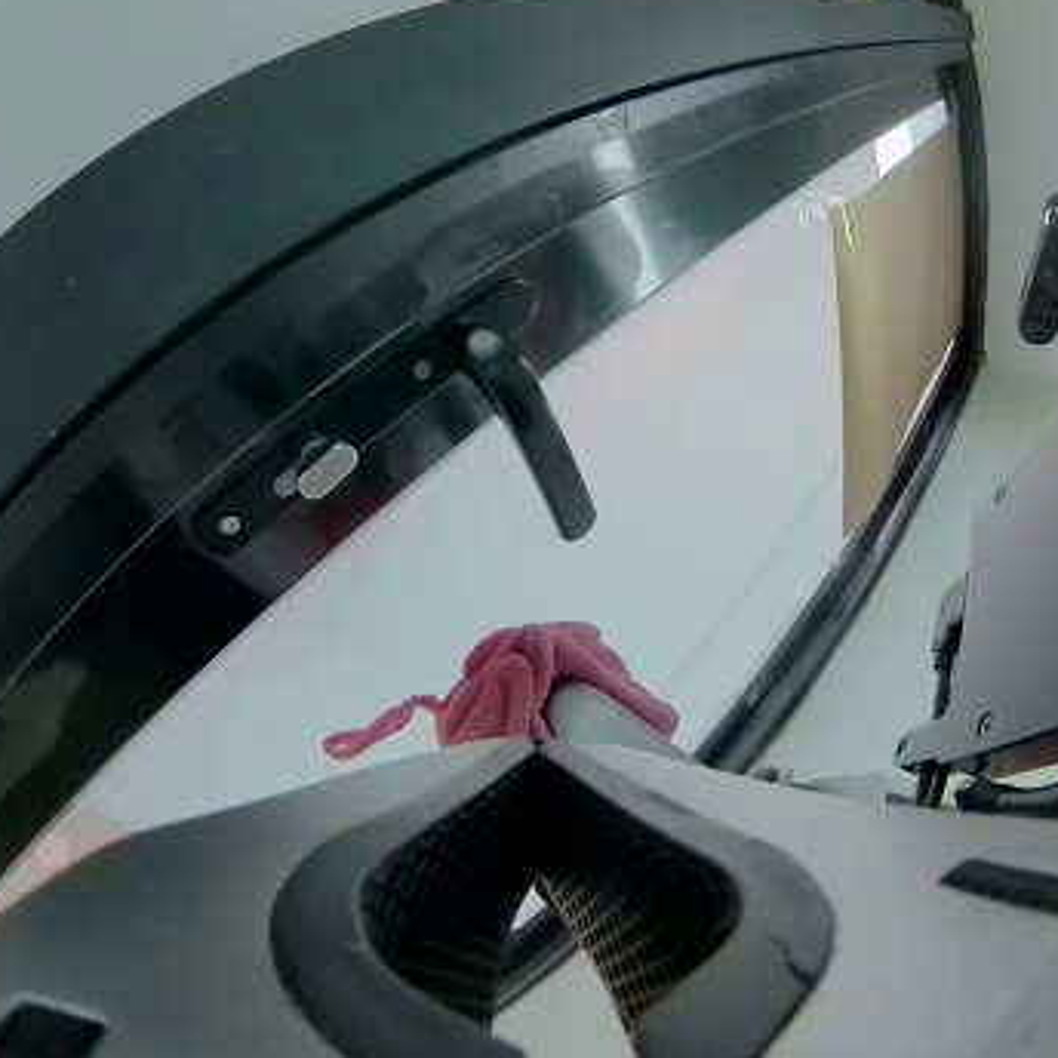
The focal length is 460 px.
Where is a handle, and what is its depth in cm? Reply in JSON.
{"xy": [527, 425], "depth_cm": 21.4}
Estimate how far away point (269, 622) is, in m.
0.242
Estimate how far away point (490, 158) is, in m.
0.173
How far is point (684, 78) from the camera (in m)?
0.215
